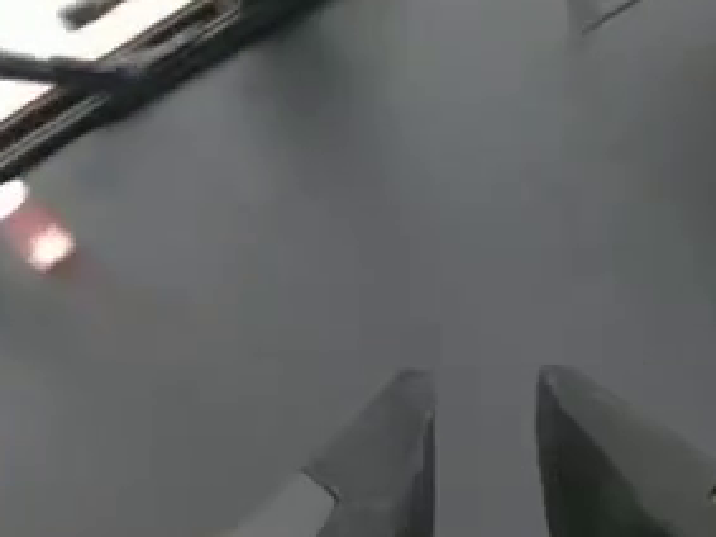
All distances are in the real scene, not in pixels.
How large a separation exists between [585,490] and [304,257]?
40.8cm

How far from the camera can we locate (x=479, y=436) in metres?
0.37

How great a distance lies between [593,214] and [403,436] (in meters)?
0.36

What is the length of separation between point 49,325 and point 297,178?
0.619ft

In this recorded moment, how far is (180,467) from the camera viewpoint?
430 mm

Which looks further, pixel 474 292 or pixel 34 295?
pixel 34 295

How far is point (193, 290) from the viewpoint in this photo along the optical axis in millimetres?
508

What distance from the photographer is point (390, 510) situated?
66mm

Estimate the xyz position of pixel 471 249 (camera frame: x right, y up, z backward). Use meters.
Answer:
(0.062, 0.010, -0.437)

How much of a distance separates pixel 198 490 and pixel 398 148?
233 mm

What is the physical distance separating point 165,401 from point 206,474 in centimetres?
5.9

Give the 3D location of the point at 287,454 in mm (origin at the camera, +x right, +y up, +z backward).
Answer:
(-34, -92, -408)

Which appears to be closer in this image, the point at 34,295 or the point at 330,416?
the point at 330,416

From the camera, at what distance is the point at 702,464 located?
0.07 metres

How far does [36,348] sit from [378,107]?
10.63 inches

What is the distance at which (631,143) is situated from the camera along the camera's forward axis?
17.16 inches

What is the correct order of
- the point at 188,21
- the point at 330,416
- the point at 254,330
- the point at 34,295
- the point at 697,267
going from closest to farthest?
the point at 697,267 → the point at 330,416 → the point at 254,330 → the point at 34,295 → the point at 188,21

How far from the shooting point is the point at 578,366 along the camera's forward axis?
371 mm

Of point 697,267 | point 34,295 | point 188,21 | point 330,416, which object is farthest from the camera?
point 188,21

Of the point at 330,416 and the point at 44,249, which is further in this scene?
the point at 44,249

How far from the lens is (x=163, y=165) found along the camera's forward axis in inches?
23.63

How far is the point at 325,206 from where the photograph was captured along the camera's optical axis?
19.84 inches

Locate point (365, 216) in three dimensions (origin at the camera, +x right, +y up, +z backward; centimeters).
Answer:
(0.5, 3.1, -48.5)
